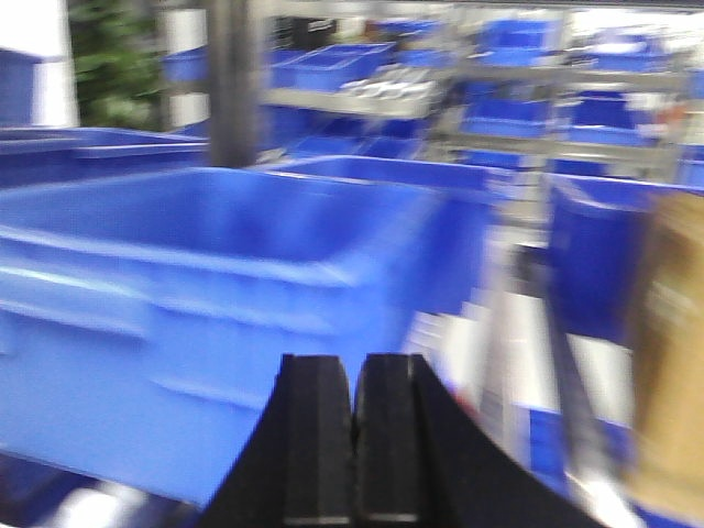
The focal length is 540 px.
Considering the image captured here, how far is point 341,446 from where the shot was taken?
0.09 meters

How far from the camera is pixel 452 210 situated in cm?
68.0

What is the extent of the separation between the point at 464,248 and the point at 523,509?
645 mm

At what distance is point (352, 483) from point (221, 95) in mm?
932

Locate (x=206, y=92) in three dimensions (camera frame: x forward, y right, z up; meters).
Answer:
(0.913, -0.232, 0.260)

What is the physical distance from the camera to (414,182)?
113.5 cm

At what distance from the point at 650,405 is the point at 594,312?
30.7 cm

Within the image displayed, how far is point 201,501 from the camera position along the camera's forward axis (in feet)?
1.12

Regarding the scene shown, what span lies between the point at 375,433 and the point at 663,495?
0.37 metres

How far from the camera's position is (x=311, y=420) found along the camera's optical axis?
0.09 m

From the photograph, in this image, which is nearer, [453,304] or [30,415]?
[30,415]

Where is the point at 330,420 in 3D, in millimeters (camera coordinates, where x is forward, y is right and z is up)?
(93, -3, -29)

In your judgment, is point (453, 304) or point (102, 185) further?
point (453, 304)

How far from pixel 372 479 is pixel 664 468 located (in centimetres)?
36.3

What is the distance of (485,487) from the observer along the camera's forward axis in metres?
0.07

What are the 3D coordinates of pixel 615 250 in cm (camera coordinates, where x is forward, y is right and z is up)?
(64.6, 31.5, -0.1)

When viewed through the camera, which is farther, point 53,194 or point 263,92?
point 263,92

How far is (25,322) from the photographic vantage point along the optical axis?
0.30 meters

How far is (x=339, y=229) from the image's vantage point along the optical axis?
68.6 cm

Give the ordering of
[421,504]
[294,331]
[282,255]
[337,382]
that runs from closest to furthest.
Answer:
[421,504], [337,382], [294,331], [282,255]

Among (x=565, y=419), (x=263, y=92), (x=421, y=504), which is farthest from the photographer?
(x=263, y=92)

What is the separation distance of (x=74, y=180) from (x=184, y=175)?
9.31 inches

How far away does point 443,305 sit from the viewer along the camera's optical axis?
28.58 inches
